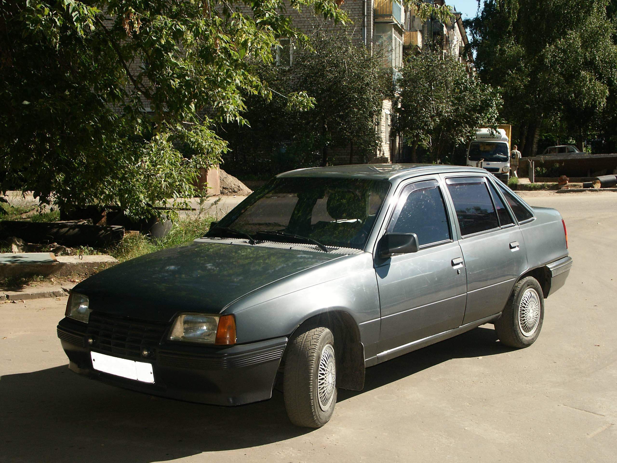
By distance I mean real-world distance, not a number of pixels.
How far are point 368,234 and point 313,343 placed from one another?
960mm

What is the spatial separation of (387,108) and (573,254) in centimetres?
2244

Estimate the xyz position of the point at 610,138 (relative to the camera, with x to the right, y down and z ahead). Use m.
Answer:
(20.24, -6.22, 42.12)

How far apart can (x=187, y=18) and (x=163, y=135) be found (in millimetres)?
1848

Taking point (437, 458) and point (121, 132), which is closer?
point (437, 458)

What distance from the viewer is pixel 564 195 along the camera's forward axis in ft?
76.3

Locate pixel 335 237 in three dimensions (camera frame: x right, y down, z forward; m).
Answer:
(0.19, 0.04, 4.35)

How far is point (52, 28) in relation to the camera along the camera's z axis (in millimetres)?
7484

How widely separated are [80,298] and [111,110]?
18.2 ft

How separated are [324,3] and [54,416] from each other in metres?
8.43

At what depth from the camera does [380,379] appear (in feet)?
16.1

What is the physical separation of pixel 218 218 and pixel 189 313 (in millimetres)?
8982

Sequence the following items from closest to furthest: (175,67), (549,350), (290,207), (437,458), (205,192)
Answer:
(437,458)
(290,207)
(549,350)
(175,67)
(205,192)

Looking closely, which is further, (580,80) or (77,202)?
(580,80)

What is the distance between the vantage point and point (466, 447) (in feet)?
12.0

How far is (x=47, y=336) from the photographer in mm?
5930

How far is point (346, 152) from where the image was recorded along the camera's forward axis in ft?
99.8

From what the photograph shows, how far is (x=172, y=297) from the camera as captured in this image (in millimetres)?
3574

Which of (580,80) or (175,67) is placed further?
(580,80)

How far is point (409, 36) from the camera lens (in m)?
37.5

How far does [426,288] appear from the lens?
450 cm

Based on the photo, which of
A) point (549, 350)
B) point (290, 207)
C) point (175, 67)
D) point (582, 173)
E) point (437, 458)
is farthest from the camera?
point (582, 173)

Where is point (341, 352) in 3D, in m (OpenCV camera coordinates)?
(0.22, 0.79, 4.12)
